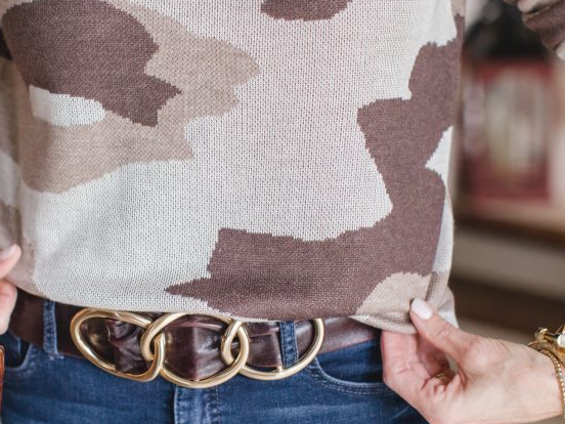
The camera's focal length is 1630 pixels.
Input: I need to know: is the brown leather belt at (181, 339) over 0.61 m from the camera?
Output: Yep
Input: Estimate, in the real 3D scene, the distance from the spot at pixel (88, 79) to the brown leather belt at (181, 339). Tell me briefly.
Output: About 0.2 m, straight-line.
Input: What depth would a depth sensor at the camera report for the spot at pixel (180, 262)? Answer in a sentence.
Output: I'd estimate 1.3 m.
